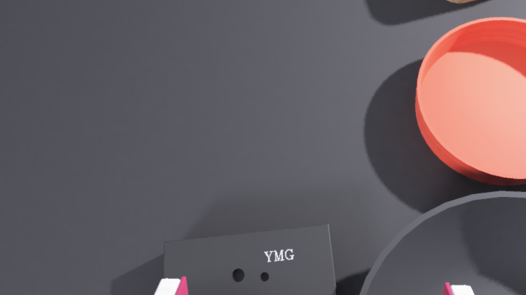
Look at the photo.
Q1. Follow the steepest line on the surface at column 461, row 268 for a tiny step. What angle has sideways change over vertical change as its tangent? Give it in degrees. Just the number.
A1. 61

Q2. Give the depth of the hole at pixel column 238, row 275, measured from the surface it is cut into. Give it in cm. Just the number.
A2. 0.5

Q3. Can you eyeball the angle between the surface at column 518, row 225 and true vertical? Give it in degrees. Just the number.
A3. 44

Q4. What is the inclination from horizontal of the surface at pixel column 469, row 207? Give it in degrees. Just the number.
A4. 60

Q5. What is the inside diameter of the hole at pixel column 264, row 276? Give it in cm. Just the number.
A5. 0.5

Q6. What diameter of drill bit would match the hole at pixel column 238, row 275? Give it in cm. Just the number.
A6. 0.7

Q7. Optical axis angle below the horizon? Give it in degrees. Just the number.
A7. 68

